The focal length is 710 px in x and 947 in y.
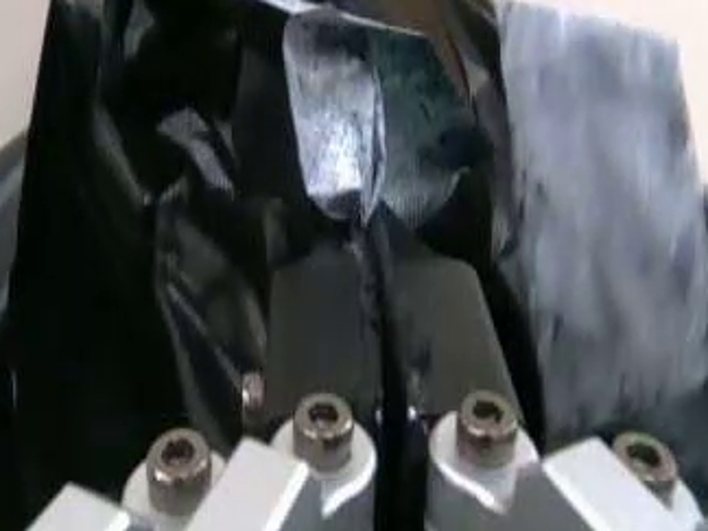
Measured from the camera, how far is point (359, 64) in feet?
0.420

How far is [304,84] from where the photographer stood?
12.5cm

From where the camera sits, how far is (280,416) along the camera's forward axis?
0.298ft

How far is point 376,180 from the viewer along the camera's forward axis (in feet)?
0.418

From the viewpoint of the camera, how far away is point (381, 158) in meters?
0.128

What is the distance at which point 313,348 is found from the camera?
0.100 metres

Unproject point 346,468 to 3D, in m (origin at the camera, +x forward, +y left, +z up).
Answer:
(0.086, 0.001, -0.018)

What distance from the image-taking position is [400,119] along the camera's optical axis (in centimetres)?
13.1

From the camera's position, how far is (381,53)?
129 mm

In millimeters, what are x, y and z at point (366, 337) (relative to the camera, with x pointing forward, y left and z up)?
(104, -2, -8)

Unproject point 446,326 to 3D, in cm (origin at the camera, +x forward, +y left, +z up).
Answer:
(10.8, -1.4, -0.7)

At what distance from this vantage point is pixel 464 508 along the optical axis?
0.085 meters
